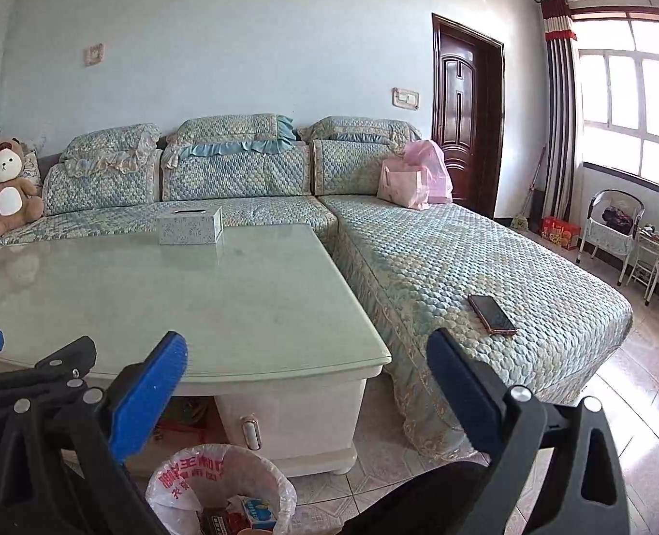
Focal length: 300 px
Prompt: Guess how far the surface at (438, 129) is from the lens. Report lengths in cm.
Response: 229.7

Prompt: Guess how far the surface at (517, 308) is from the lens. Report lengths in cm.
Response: 65.9

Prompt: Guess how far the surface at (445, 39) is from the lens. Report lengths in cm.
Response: 206.1

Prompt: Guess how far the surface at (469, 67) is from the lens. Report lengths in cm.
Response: 228.3

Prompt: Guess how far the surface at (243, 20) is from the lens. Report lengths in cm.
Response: 153.1

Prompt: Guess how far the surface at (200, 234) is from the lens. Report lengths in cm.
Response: 80.5

